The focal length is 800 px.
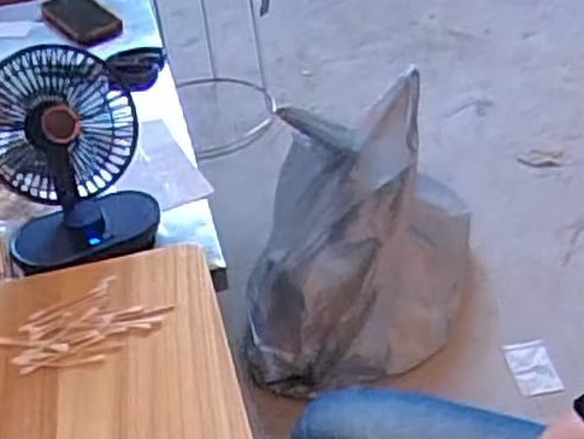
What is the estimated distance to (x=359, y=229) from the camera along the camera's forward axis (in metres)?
1.220

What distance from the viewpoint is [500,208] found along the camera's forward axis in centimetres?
154.3

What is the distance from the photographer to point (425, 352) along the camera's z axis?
1275 millimetres

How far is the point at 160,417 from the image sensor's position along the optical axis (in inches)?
23.86

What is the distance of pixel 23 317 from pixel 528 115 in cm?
137.9

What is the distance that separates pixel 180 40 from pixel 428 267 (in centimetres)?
125.5

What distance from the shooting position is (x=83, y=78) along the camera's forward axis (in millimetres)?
815

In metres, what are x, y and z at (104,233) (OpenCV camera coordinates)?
(-0.192, 0.014, 0.823)

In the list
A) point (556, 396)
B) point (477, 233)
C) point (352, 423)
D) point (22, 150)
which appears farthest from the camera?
point (477, 233)

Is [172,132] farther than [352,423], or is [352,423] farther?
[172,132]

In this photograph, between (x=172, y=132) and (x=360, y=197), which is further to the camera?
(x=360, y=197)

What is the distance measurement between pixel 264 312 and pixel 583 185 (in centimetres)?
72.3

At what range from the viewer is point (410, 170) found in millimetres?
1250

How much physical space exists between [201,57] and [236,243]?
0.808m

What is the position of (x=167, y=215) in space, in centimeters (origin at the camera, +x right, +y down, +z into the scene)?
(-13.5, -0.5, 87.8)

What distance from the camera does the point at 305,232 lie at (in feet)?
4.126

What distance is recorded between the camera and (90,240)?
815 millimetres

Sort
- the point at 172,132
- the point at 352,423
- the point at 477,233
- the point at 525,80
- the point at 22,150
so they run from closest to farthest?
the point at 352,423, the point at 22,150, the point at 172,132, the point at 477,233, the point at 525,80

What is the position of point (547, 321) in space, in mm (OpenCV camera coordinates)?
(413, 165, 1300)

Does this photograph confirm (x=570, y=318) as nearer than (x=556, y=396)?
No

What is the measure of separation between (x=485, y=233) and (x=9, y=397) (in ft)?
3.426

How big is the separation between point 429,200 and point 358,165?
0.534 feet

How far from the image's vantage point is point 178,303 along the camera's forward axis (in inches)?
27.48
